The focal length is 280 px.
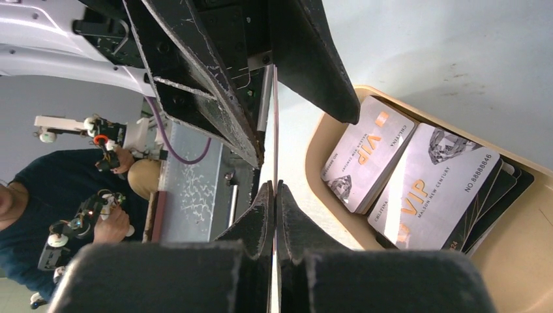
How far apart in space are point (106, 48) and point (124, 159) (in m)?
0.80

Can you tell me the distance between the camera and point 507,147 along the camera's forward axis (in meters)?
0.17

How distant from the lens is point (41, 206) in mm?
983

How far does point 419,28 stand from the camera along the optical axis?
9.26 inches

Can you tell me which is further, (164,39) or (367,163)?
(367,163)

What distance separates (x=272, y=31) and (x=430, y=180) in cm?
14.1

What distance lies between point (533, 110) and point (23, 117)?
7.321 ft

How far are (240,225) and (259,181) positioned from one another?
0.31 m

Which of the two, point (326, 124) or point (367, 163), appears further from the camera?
point (326, 124)

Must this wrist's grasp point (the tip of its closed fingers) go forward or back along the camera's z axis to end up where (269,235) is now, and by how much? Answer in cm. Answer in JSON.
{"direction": "back", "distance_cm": 6.6}

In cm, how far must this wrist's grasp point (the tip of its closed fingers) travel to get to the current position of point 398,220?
10.5

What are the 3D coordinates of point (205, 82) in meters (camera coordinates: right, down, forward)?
(-0.033, -0.034, 0.127)

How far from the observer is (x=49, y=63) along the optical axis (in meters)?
0.33

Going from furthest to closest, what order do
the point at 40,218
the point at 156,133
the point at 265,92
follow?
the point at 40,218
the point at 156,133
the point at 265,92

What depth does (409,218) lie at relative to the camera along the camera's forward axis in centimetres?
19.4

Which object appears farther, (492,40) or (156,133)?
(156,133)

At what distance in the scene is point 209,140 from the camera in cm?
52.4

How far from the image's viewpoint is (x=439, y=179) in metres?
0.18

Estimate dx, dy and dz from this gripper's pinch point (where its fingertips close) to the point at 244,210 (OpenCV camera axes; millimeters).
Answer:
(-51, 64, 275)

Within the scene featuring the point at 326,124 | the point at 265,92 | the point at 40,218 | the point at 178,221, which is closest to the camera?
the point at 326,124

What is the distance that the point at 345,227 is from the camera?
21.2 centimetres

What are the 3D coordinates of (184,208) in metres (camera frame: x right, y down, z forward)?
(-0.215, 0.119, 0.637)

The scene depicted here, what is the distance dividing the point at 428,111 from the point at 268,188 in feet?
0.52

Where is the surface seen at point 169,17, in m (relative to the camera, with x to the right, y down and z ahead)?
(-0.045, -0.058, 0.116)

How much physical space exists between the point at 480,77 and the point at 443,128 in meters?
0.04

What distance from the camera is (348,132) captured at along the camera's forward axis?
0.807 feet

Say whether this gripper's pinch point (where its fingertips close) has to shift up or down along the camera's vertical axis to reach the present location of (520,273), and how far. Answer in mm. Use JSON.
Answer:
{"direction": "down", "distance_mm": 49}
